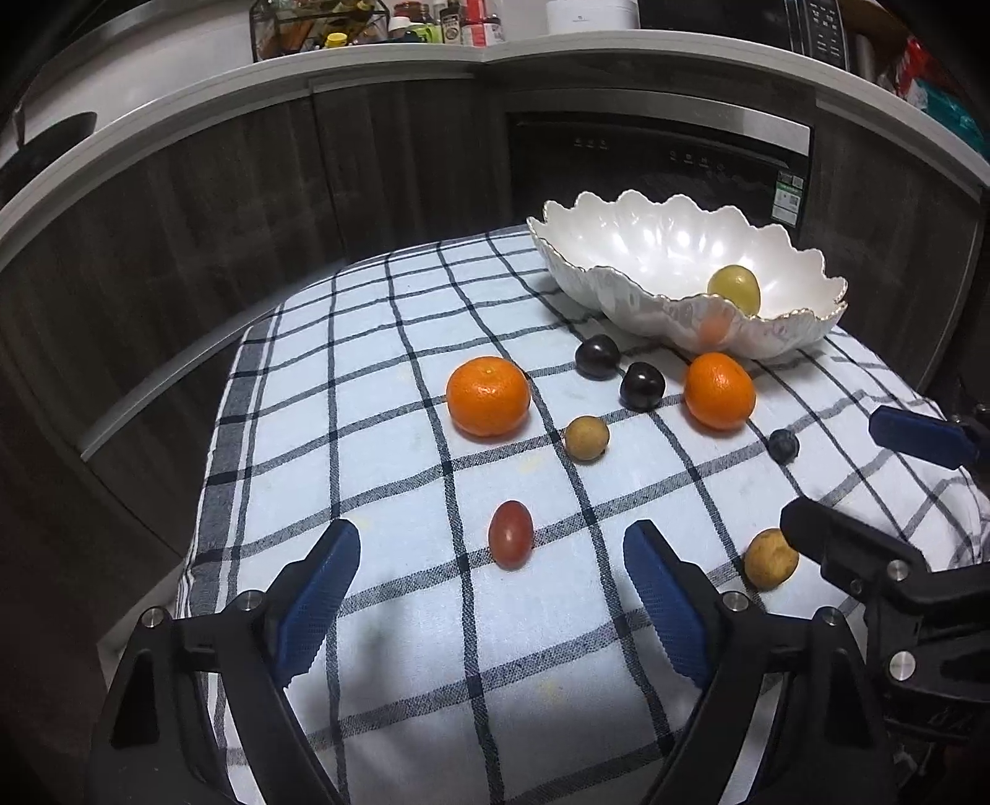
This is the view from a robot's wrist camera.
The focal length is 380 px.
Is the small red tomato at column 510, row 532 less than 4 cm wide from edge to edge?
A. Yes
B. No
A
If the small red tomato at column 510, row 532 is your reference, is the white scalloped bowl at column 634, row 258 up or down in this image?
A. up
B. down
A
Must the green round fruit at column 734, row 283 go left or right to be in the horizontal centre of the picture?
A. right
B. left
B
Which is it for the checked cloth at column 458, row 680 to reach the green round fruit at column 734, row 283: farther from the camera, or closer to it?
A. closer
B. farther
B
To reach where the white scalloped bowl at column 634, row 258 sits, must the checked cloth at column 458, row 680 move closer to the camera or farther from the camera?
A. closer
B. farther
B
